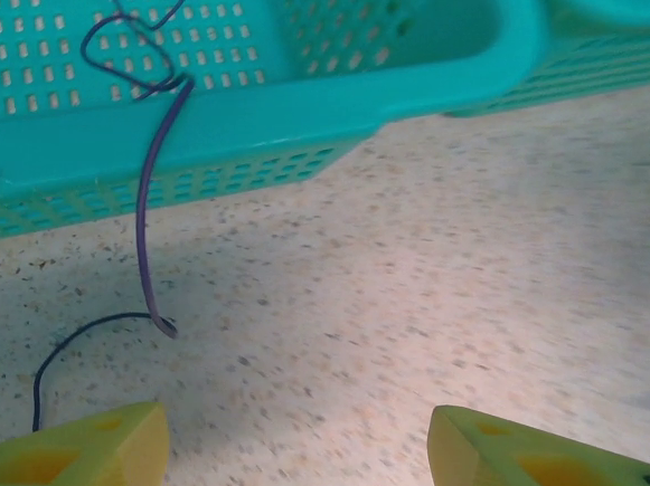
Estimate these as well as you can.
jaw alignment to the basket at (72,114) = Left by 1.8 in, up by 2.4 in
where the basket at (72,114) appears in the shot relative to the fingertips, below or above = Above
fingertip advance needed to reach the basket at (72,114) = 0.9 in
